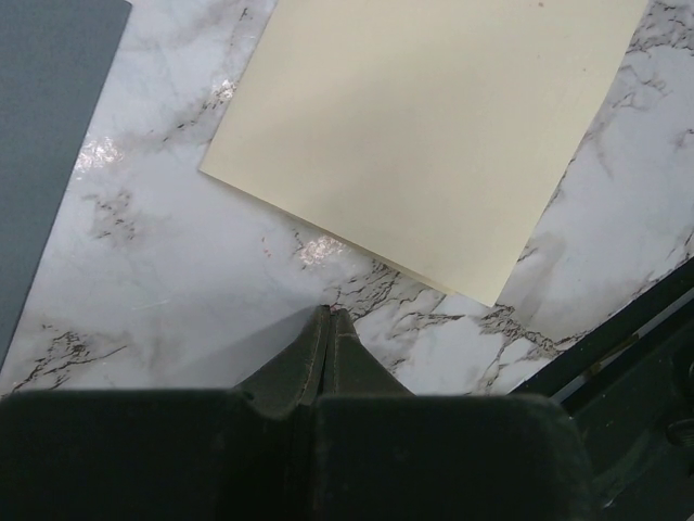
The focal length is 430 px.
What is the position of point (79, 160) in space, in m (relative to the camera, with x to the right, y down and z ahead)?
(-0.076, -0.030, 0.119)

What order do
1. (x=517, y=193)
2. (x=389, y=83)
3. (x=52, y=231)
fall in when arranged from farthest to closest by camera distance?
(x=517, y=193) > (x=389, y=83) > (x=52, y=231)

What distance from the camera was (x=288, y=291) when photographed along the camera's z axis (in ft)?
0.482

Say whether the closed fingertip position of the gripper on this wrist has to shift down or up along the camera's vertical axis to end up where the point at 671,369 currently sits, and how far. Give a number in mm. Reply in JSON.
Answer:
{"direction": "down", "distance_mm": 38}

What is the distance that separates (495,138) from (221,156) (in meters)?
0.099

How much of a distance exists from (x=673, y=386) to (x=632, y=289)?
74mm

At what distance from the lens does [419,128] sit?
14.9 centimetres

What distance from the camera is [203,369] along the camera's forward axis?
0.142 meters

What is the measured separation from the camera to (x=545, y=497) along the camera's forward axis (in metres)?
0.029

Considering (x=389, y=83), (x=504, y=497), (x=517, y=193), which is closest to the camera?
(x=504, y=497)

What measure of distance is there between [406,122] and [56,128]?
10.6 cm

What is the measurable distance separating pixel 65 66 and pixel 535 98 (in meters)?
0.156

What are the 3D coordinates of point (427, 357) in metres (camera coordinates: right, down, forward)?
(0.032, 0.037, 0.172)

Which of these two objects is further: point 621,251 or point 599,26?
point 621,251

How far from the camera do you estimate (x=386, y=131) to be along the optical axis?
0.146 meters

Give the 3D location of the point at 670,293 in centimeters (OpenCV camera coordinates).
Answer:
(17.5, 1.5, 22.9)

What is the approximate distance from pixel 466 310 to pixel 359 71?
0.329ft

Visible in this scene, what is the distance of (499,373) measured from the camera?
18.7 cm

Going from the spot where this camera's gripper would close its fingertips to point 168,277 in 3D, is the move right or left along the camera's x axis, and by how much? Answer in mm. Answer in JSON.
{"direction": "left", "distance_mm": 50}

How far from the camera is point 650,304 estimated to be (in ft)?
0.725

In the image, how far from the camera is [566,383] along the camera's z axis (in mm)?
213

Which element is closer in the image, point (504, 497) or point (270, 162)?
point (504, 497)

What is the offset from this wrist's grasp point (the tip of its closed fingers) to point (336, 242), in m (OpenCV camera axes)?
(0.002, -0.027, 0.001)

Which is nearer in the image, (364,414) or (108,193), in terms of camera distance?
(364,414)

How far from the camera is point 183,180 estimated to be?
12.9 centimetres

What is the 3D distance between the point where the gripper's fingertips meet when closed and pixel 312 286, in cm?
1.3

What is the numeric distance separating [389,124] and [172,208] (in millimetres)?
77
